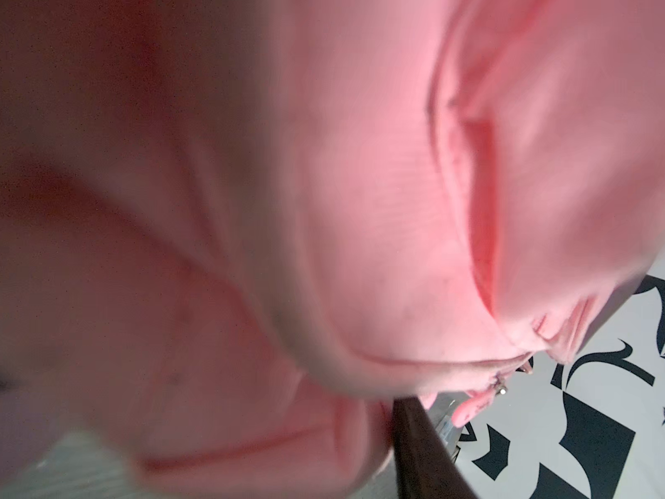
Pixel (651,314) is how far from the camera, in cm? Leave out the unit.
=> 58.6
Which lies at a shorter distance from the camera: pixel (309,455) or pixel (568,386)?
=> pixel (309,455)
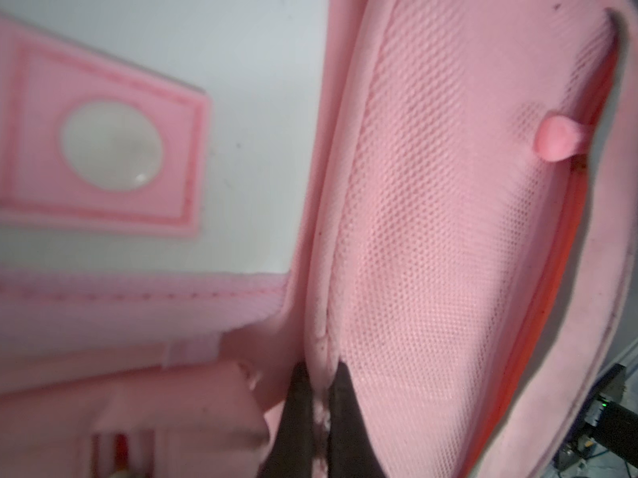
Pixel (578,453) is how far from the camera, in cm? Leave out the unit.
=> 40.4
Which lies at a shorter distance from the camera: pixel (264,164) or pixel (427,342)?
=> pixel (264,164)
